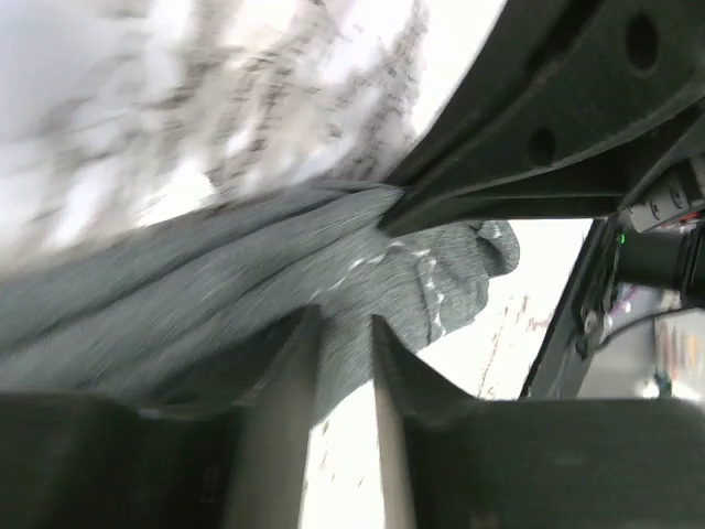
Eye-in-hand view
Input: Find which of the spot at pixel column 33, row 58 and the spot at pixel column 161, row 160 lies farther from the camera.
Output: spot at pixel column 161, row 160
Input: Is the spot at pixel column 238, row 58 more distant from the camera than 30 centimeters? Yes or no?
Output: No
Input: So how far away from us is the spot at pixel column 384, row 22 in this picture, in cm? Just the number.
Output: 16.8
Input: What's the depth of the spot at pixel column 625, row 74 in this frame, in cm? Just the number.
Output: 6.6
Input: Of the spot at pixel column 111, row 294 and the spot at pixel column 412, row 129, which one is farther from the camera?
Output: spot at pixel column 412, row 129
